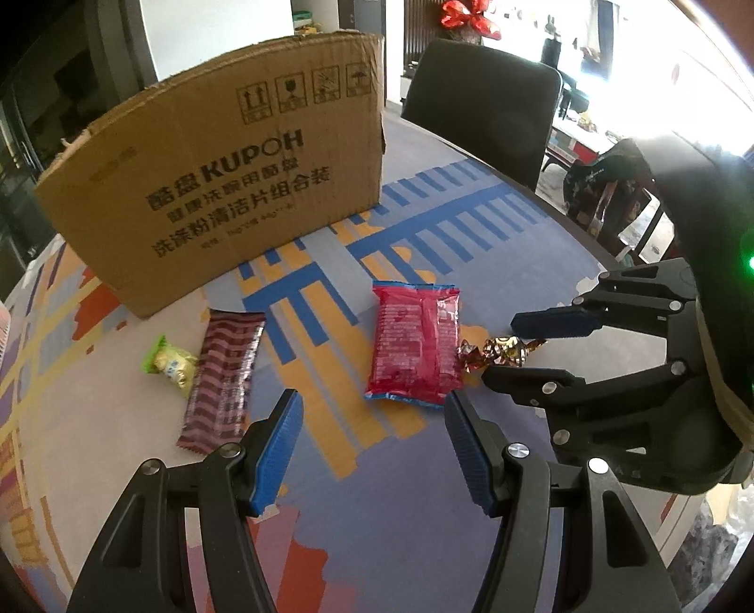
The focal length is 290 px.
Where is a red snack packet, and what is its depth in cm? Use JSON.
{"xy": [414, 358], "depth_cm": 15.1}
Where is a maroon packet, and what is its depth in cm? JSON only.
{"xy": [216, 409], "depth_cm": 14.5}
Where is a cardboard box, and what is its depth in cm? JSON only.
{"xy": [258, 147], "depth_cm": 14.0}
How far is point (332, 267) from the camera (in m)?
0.206
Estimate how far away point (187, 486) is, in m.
0.061
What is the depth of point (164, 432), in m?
0.143
